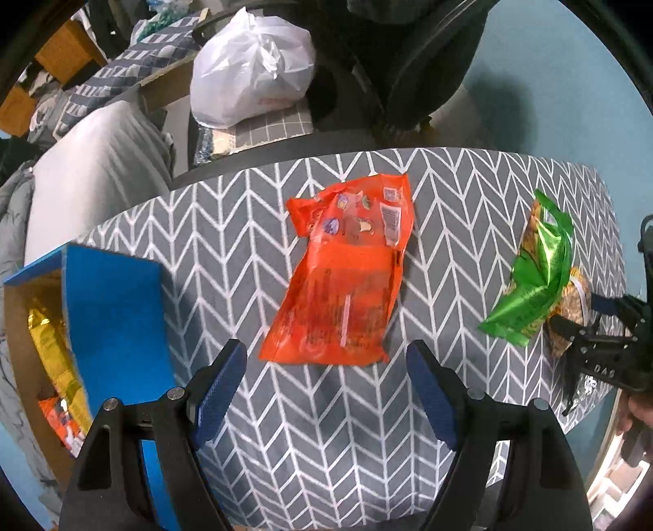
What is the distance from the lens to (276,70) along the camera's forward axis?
0.317 m

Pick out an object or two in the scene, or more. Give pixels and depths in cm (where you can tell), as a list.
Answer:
- white plastic bag (249, 70): 29.8 cm
- chevron-patterned table (229, 229): 19.7 cm
- orange snack bag (343, 282): 15.8 cm
- blue cardboard box (110, 319)
- grey cushion (94, 163)

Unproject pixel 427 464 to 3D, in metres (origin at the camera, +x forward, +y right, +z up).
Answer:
(0.177, 0.099, -0.183)

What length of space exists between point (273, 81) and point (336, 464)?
53.1 cm

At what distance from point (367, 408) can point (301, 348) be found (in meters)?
0.081

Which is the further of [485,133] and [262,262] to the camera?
[485,133]

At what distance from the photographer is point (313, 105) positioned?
43.2cm

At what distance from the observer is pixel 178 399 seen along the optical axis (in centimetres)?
6.9

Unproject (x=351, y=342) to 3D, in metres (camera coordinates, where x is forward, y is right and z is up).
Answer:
(0.167, 0.018, -0.046)

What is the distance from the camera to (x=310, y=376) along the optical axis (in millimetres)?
187

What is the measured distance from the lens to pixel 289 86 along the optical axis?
1.153 ft

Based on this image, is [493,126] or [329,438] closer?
[329,438]

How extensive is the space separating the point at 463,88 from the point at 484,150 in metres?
0.598

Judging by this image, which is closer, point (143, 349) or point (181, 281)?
point (143, 349)

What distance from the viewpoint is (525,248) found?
169mm

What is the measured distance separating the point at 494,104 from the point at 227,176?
0.679 m

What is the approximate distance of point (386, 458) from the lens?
17.9cm

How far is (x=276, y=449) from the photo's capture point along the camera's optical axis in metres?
0.181
